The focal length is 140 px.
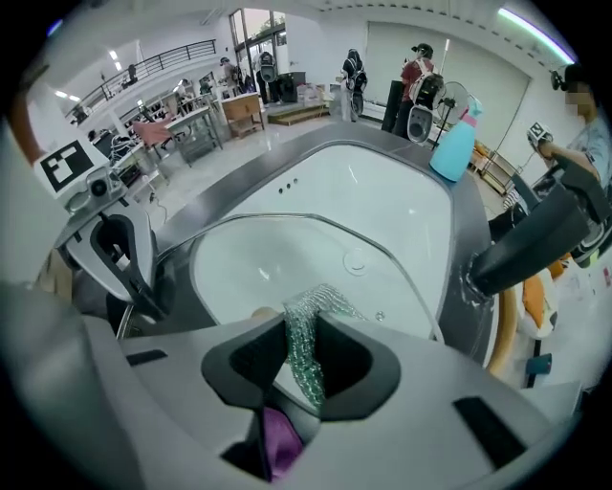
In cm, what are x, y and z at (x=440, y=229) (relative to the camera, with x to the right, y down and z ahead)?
(26.7, -2.6, 22.9)

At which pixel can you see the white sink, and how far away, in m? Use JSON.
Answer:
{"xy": [382, 182], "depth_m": 0.302}

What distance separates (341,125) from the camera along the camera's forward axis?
0.383 meters

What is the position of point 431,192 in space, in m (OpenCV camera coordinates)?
(0.266, -0.106, 0.244)

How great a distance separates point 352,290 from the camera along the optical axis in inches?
10.80

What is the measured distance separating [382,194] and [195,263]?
0.380 meters

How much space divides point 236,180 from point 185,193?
1984 mm

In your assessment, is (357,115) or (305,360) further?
(357,115)

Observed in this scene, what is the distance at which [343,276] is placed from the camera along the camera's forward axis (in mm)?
292

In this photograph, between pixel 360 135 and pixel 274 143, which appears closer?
pixel 360 135

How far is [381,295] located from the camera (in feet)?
0.854

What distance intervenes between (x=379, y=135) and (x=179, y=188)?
7.864 ft

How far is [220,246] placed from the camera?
7.52 inches

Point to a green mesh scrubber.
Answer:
[311, 321]

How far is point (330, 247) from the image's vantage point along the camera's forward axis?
31.7 cm

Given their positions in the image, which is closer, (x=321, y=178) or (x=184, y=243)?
(x=184, y=243)

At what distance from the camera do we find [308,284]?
277mm

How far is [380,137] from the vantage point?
0.341m

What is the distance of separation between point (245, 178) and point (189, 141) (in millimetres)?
2906
